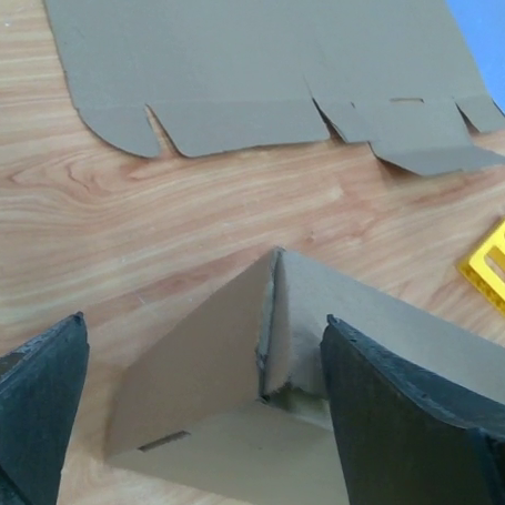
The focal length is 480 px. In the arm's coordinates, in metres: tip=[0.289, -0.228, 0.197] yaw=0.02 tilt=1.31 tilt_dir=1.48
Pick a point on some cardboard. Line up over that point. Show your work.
Cardboard: pixel (248, 69)
Where the gripper would land: (88, 401)
Offset right in the image ~ 0.114 m
Offset up in the image ~ 0.316 m
Image right, in the arm's axes = (cos(yaw), sin(yaw)) = (cos(0.02), sin(0.02)) = (1.000, 0.020)
Image up, in the arm's axes = (-sin(yaw), cos(yaw)) = (-0.020, 1.000)
Move = offset right * image right + offset up * image up = 0.114 * (1.000, 0.020) + 0.316 * (-0.020, 1.000) = (0.108, 0.318) m
Goal = tip + move = (0.289, -0.228) + (0.108, 0.318) = (0.397, 0.090) m
Length of the move = sqrt(0.108**2 + 0.318**2) = 0.336 m
Already lined up (within 0.02 m)? 0.336 >= 0.02, so no
